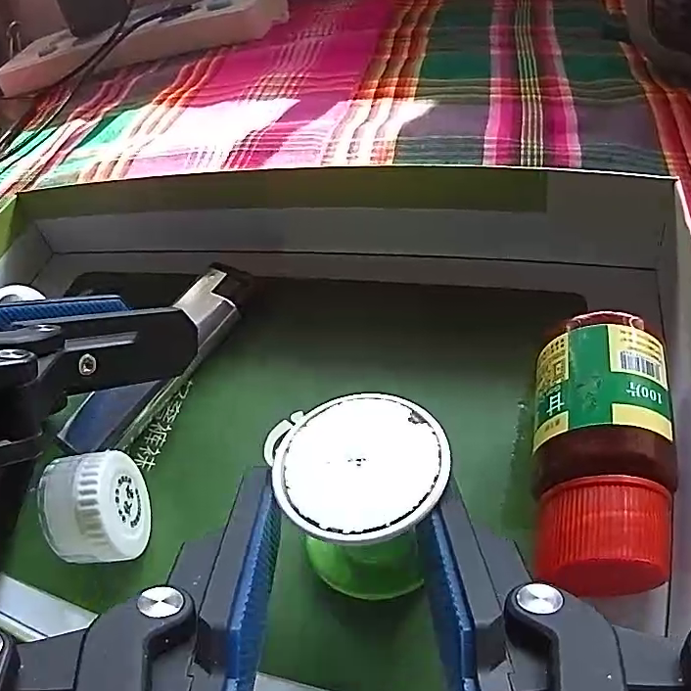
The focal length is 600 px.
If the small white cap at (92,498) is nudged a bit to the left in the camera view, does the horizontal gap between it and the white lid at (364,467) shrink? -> No.
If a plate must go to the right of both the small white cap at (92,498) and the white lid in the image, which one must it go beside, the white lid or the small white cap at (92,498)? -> The white lid.
